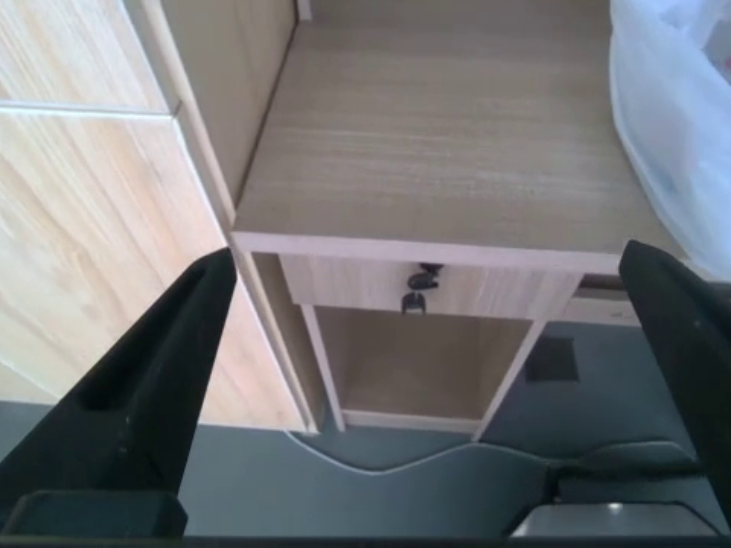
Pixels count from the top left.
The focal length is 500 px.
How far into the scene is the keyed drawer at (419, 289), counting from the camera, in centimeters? 47.9
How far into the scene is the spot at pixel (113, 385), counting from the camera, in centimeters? 9.0
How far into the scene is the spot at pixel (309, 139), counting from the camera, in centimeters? 50.8
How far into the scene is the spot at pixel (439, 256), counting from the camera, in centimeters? 44.3
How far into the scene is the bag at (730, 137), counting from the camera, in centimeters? 34.8
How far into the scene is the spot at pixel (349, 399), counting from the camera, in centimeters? 97.2
